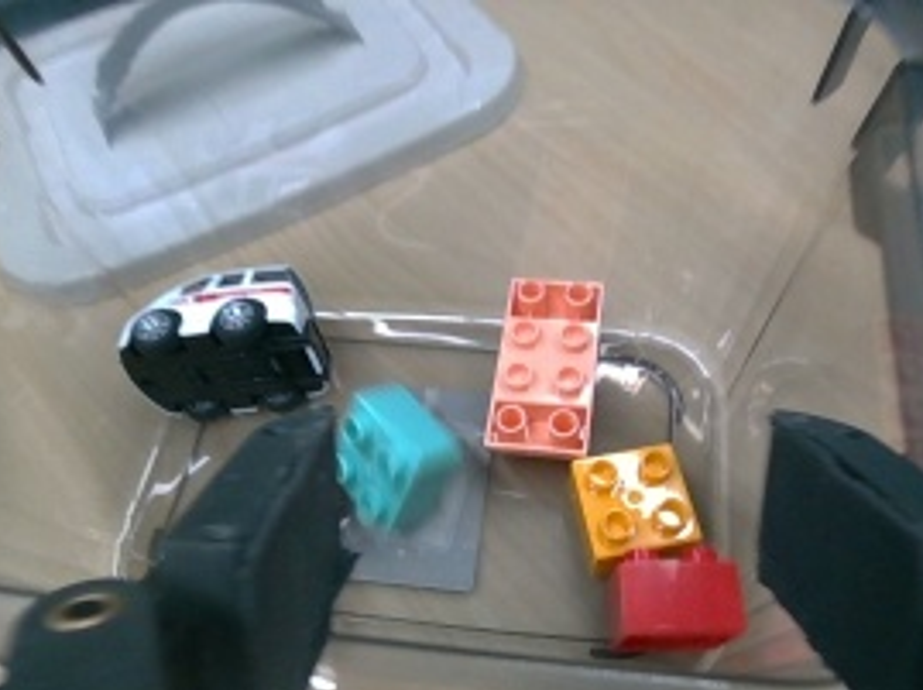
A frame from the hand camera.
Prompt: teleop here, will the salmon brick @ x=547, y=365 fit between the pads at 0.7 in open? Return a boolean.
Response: false

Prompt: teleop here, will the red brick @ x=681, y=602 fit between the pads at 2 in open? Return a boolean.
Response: true

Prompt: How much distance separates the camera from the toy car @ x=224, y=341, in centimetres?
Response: 23.3 cm

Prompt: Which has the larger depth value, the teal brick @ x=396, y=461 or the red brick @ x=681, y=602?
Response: the teal brick

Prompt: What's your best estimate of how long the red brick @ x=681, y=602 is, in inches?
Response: 1.3 in

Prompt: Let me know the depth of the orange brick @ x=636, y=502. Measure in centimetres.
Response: 21.8 cm

